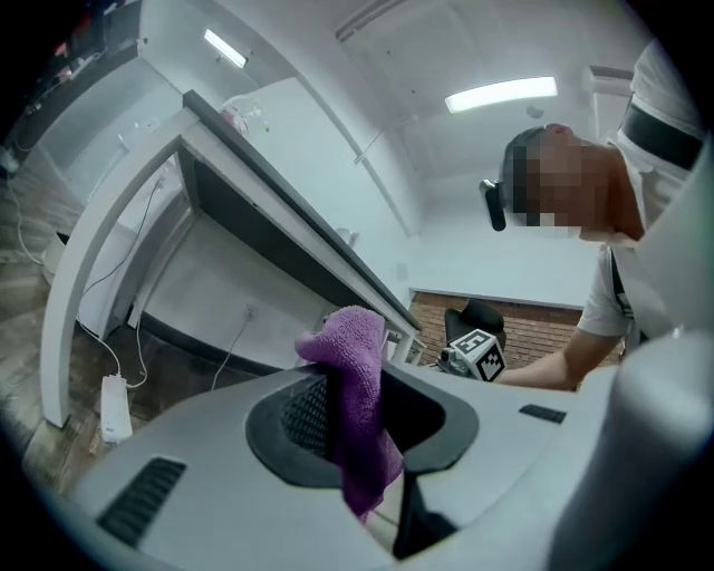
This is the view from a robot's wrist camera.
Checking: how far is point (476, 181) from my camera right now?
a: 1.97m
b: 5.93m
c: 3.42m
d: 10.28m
a: 1.97m
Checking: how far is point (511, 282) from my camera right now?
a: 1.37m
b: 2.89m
a: 1.37m
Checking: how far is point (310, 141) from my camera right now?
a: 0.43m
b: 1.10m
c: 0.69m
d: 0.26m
b: 1.10m
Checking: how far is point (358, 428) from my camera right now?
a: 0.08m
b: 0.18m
a: 0.08m
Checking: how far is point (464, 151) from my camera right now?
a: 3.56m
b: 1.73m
b: 1.73m
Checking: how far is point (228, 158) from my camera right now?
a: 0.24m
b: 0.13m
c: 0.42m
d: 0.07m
a: 0.24m
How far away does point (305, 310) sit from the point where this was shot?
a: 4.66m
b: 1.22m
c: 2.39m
b: 1.22m
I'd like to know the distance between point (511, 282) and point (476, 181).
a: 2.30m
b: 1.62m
b: 1.62m
